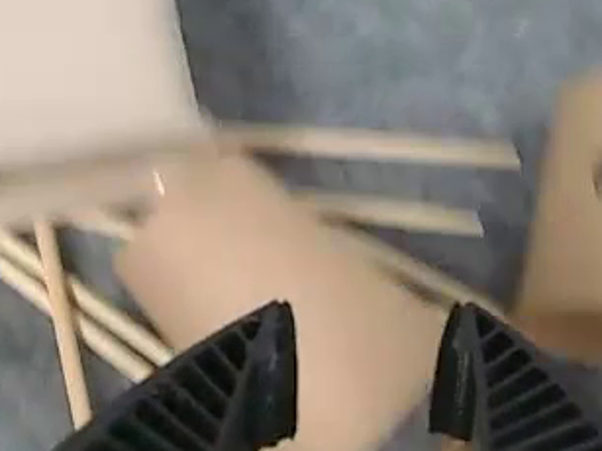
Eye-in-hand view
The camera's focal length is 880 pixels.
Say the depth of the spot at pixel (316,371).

244 millimetres

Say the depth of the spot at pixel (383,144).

323 millimetres

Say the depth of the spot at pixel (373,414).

240 millimetres

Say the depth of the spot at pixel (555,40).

349 millimetres

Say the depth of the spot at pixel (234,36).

324 millimetres

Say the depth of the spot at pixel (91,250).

299 millimetres

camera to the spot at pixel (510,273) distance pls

325 millimetres

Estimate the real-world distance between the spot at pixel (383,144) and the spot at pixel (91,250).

109 millimetres

